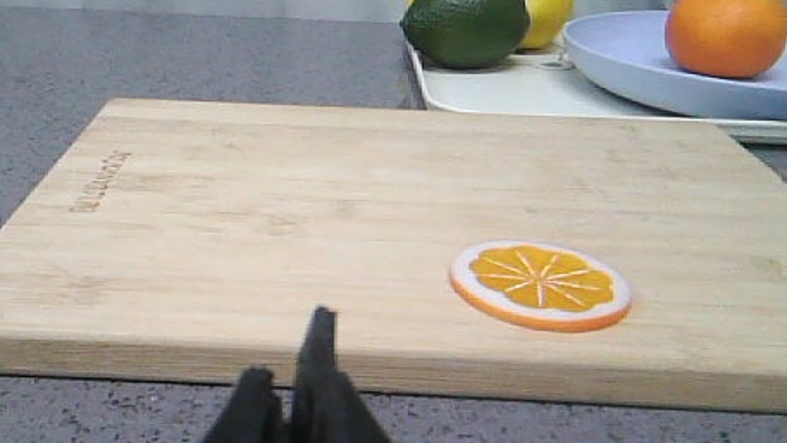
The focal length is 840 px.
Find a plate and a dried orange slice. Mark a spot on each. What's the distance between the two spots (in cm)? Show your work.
Plate: pixel (624, 66), depth ≈ 50.4 cm
Dried orange slice: pixel (529, 285), depth ≈ 27.8 cm
Difference in the image plane ≈ 16.5 cm
Depth difference = 50.4 - 27.8 = 22.6 cm
Total distance = sqrt(difference in the image plane^2 + depth difference^2) = sqrt(16.5^2 + 22.6^2) = 28.0 cm
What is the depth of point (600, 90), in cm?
56.7
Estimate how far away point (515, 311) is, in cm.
26.3
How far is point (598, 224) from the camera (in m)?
0.33
